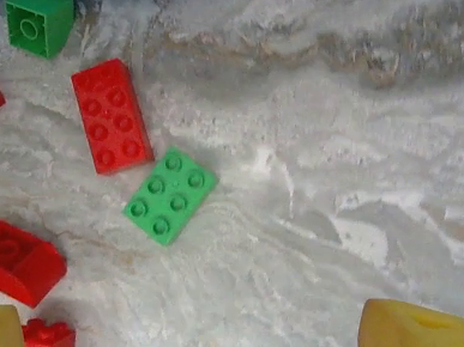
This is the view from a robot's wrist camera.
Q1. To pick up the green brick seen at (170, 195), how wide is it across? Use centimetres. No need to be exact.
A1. 3

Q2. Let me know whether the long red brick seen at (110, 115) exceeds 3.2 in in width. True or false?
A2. false

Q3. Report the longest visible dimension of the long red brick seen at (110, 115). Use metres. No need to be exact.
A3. 0.07

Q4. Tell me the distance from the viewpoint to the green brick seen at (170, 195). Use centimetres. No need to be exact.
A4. 26

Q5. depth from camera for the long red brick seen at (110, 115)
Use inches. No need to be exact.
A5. 11

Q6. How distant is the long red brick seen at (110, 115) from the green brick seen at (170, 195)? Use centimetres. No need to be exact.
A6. 6

